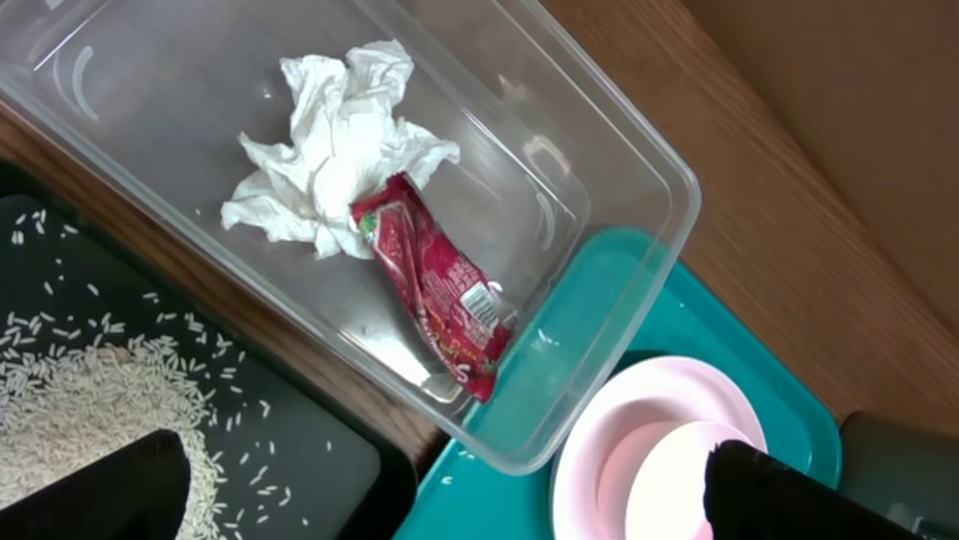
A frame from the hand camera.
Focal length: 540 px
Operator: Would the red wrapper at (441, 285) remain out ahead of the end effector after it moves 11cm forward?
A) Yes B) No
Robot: A
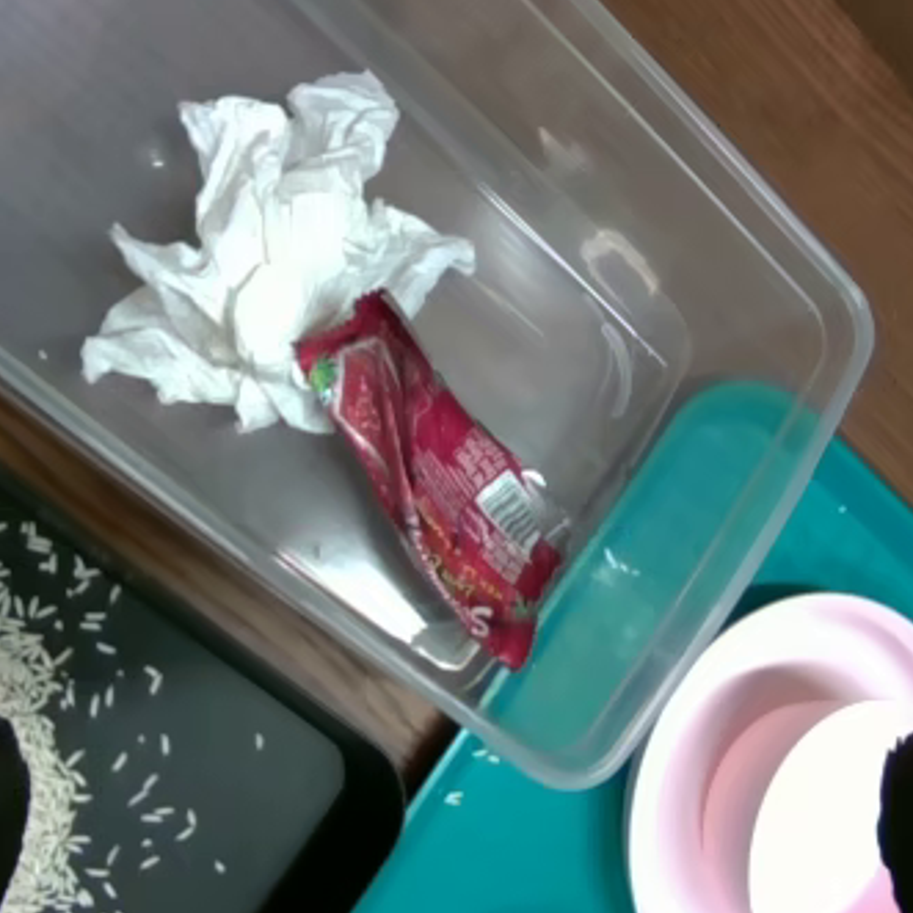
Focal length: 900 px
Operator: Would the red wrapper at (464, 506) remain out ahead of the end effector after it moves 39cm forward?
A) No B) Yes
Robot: A
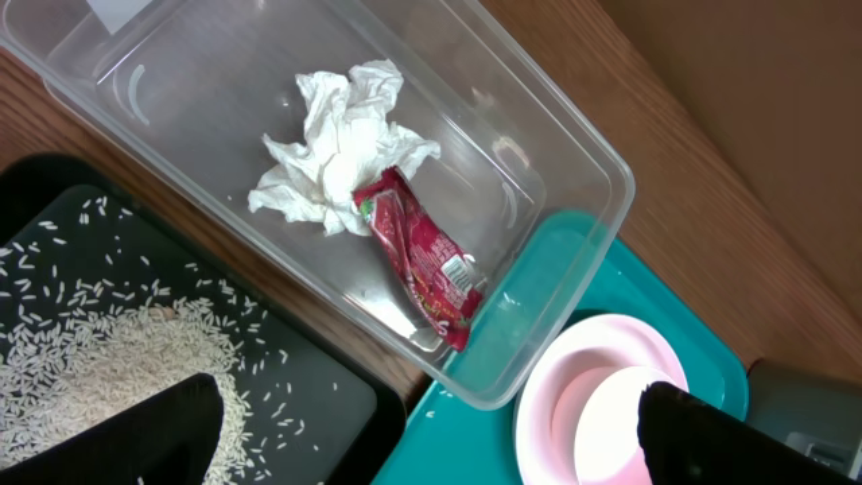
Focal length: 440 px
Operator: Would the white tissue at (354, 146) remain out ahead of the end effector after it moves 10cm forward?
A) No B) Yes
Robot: B
